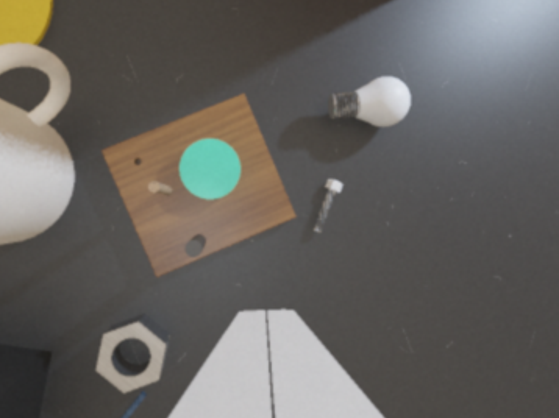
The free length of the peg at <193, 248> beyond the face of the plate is 4.8 centimeters.
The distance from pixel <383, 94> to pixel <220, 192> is 12.1 centimeters.
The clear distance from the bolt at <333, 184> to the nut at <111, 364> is 12.0 centimeters.
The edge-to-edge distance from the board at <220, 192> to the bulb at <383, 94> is 4.8 centimeters.
